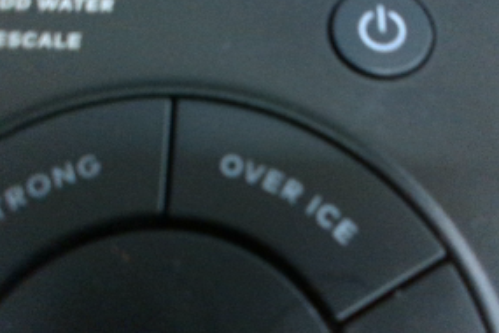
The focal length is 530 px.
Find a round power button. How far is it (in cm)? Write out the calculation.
Pixel: (382, 35)
Edge pixels: (331, 32), (431, 32)
Apparent size = 431 − 331 = 100 px
Actual size ≈ 1.2 cm
Distance from the camera = focal length × actual size / apparent size = 530 × 1.2 / 100 = 6.4 cm
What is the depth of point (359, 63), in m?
0.062
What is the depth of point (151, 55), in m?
0.061
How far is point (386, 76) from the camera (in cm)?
6.2
